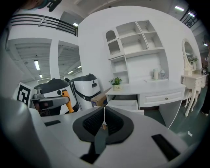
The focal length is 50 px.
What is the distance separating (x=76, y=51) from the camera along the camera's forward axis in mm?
2141

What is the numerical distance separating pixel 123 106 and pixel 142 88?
31.9cm

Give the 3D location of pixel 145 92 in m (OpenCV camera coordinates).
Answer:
(0.388, 0.099, 0.400)

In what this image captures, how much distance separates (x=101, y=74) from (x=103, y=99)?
717 mm

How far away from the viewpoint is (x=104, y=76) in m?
1.227

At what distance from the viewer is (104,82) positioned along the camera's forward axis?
125.8 cm

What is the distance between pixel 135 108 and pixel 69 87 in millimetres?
892

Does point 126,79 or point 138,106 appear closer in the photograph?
point 138,106

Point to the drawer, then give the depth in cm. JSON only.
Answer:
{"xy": [124, 104], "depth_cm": 58.1}

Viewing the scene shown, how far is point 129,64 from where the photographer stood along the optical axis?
92.4cm

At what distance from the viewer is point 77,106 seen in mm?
674

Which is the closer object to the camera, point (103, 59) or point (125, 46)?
point (125, 46)

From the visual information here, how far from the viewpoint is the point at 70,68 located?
4314mm

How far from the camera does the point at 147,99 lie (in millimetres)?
399

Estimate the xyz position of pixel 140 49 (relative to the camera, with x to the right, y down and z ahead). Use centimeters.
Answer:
(69.3, -65.8, 74.8)

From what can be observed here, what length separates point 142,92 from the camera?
414mm

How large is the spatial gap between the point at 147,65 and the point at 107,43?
0.858 m

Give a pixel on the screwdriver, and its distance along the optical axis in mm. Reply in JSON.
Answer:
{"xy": [69, 107], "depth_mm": 153}

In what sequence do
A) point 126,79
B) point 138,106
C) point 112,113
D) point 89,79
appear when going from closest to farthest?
point 112,113 < point 138,106 < point 89,79 < point 126,79
